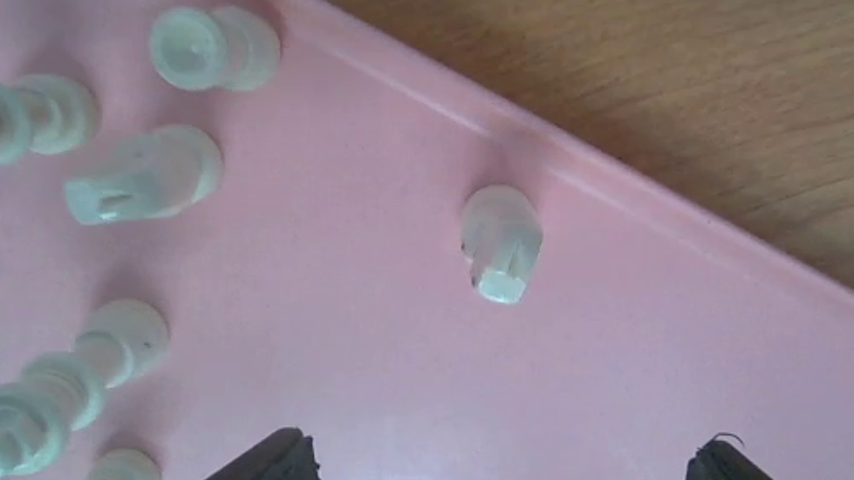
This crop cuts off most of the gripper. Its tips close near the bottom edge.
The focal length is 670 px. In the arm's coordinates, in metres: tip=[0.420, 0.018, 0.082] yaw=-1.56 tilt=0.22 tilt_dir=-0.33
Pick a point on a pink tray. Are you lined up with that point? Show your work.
Pink tray: pixel (504, 448)
Going straight down, the gripper lands at: (488, 310)
Offset right in the picture ≈ 0.004 m
Offset up in the picture ≈ -0.038 m
Picture right, in the arm's axes = (cos(yaw), sin(yaw)) = (cos(-1.56), sin(-1.56)) = (0.011, -1.000)
Picture up, in the arm's axes = (-sin(yaw), cos(yaw)) = (1.000, 0.011)
Move = offset right · picture right + offset up · picture up = 0.004 · (0.011, -1.000) + (-0.038) · (1.000, 0.011) = (-0.038, -0.004) m
Goal = tip + move = (0.420, 0.018) + (-0.038, -0.004) = (0.382, 0.014) m
Length of the move = √((-0.038)² + (-0.004)²) = 0.038 m
Lined up (within 0.02 m)? 0.038 ≥ 0.02, so no
